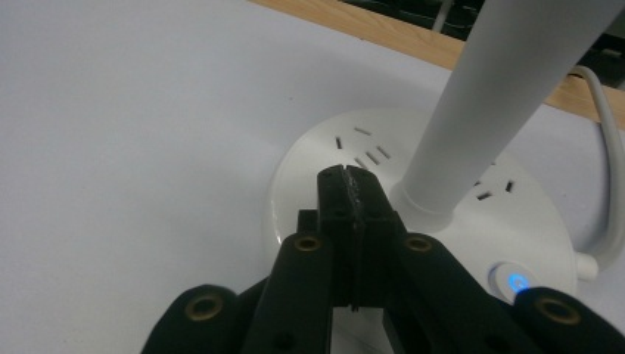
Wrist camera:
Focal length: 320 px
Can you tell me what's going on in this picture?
A black gripper is held over a round white base with slots, a thick white column and a glowing blue button, all on a pale surface with a wooden edge.
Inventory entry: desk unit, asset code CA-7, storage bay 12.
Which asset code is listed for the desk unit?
The asset code listed is CA-7.
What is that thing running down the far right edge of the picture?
It is a white cable.
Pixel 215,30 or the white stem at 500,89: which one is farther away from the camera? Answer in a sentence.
Pixel 215,30 is the farther one.
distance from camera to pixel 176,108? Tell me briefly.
Maybe 18.7 cm.
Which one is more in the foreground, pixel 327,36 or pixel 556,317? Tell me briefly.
pixel 556,317
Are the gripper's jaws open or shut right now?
The gripper is closed, with its two jaws pressed together.
